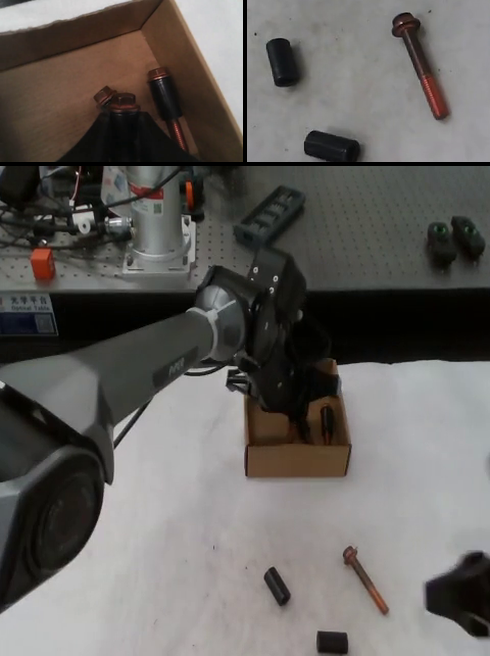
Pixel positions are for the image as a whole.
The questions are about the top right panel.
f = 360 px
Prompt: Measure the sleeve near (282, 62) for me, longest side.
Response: 3 cm

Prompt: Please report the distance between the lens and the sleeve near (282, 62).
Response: 24 cm

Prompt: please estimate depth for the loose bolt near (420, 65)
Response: 22 cm

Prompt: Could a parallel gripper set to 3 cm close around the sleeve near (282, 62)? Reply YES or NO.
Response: YES

